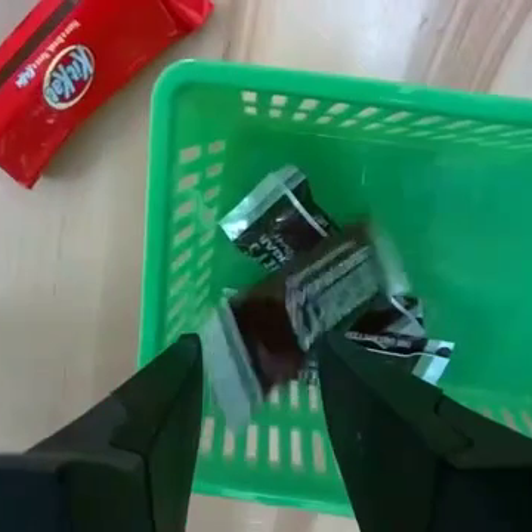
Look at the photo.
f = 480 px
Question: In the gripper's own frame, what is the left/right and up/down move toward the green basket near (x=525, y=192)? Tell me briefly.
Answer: Move 0.088 meters right and 0.027 meters up.

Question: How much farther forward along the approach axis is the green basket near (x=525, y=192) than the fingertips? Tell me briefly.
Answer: 0.056 meters or so.

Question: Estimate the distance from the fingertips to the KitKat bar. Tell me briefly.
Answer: The fingertips are 0.101 meters from the KitKat bar.

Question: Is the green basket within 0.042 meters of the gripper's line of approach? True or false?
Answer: false

